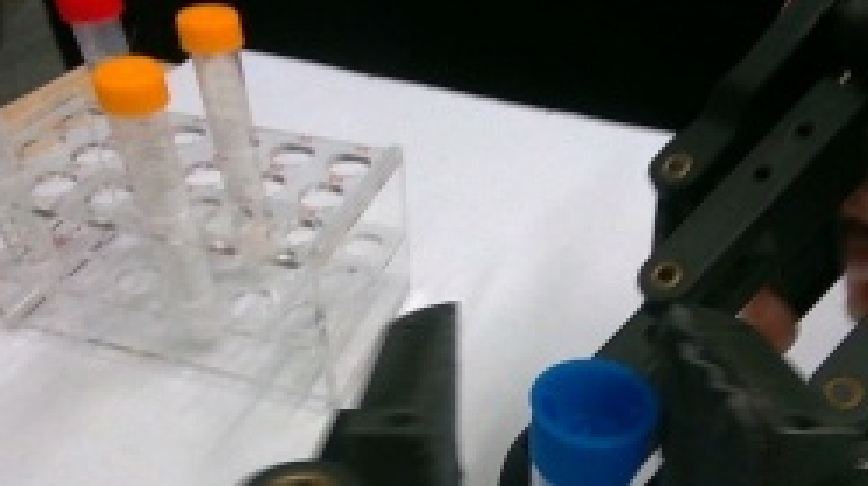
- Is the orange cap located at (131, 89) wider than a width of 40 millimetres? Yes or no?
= No.
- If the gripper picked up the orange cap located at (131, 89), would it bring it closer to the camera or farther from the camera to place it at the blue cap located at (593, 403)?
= closer
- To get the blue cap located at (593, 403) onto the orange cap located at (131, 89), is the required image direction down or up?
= up
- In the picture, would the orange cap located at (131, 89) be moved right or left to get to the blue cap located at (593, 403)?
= right
